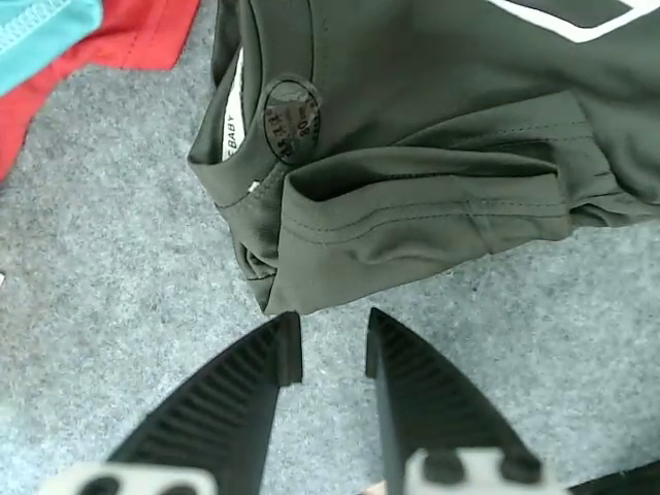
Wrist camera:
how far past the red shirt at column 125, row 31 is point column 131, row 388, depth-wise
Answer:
2.8 inches
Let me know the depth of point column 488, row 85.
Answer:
7.3 inches
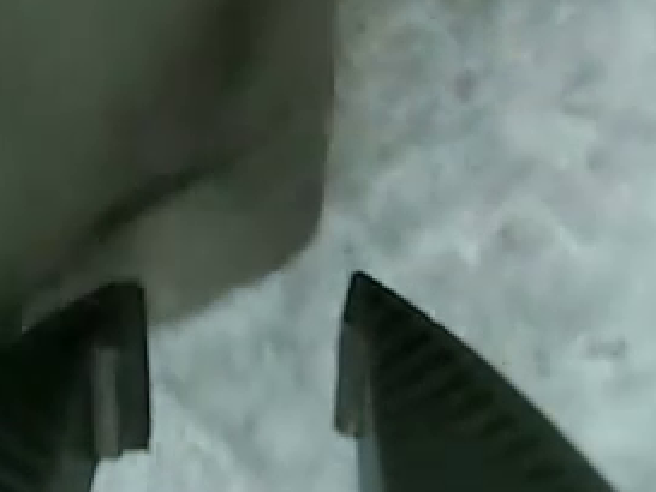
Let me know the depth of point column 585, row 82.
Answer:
5.5 inches
